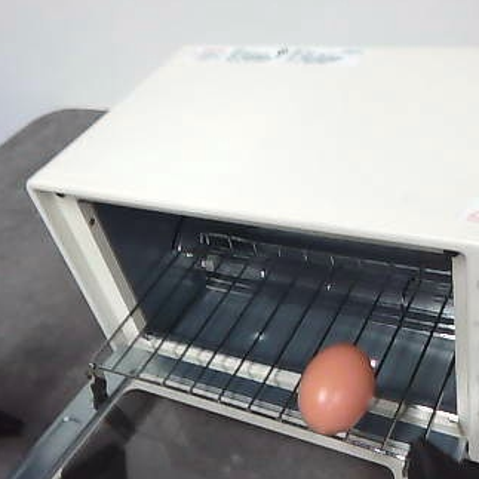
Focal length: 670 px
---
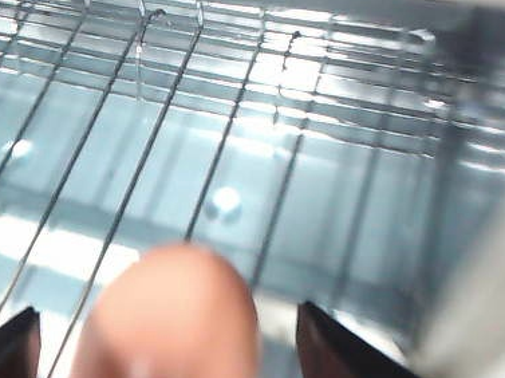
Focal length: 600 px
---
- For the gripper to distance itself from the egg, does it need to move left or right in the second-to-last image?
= left
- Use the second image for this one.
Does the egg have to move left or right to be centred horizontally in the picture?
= right
